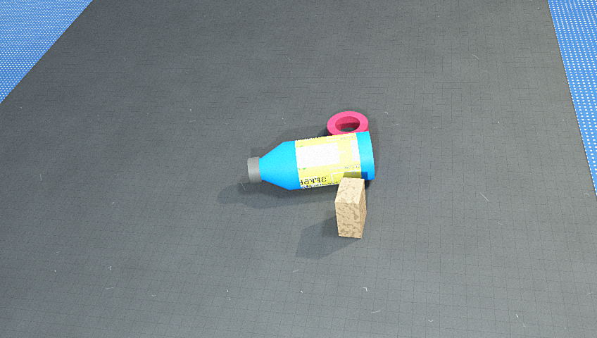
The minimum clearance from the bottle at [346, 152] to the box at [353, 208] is 0.029 m.
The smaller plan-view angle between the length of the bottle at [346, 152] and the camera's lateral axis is 3°.
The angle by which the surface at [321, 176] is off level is 84°.
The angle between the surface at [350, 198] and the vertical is 88°.
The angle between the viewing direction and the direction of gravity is 47°.
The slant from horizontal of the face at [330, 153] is 32°.
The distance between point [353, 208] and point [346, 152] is 0.081 m.
